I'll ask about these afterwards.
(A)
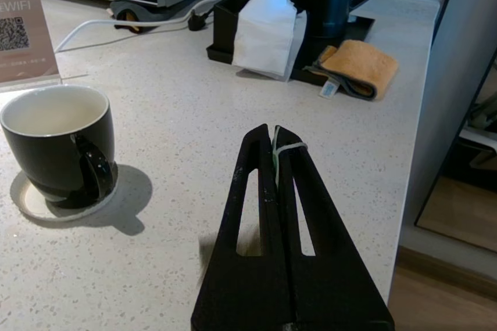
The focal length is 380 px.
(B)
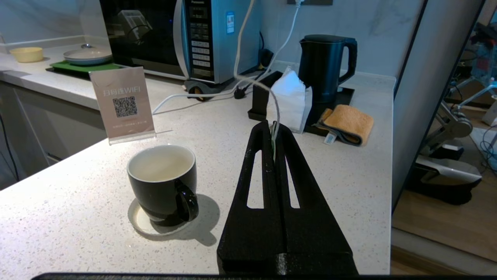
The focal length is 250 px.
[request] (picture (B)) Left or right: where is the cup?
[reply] Left.
